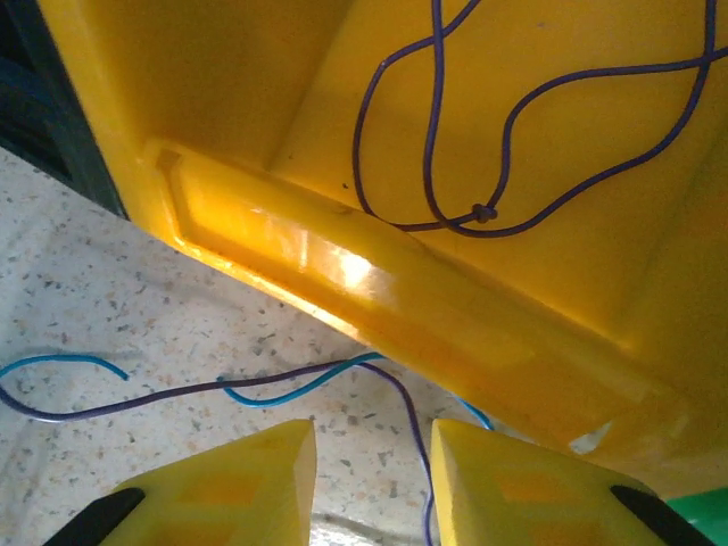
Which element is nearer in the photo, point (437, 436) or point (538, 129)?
point (437, 436)

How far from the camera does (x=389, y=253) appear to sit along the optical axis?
0.076 meters

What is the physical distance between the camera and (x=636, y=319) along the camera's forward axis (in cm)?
10.1

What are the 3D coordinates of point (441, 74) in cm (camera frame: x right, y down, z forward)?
(2.0, -5.3, 11.5)

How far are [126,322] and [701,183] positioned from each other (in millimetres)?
158

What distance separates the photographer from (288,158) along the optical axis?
12.2cm

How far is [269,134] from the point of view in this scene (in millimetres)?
113

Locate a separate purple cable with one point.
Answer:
(430, 157)

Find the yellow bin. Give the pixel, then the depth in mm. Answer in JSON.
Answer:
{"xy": [341, 102], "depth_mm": 120}

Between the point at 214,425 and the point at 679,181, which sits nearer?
the point at 679,181

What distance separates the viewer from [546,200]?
0.360 ft

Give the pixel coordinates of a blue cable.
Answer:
(300,390)

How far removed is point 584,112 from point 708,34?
0.031 metres

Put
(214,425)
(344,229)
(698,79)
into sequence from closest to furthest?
(344,229)
(698,79)
(214,425)

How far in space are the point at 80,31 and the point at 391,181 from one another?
7.3 cm

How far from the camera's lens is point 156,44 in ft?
0.242

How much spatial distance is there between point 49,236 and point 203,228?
0.088 meters

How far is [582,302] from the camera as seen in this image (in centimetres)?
10.7

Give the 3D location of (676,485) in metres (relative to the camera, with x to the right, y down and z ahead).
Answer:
(0.052, 0.035, 0.074)

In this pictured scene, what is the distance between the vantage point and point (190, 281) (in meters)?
0.133
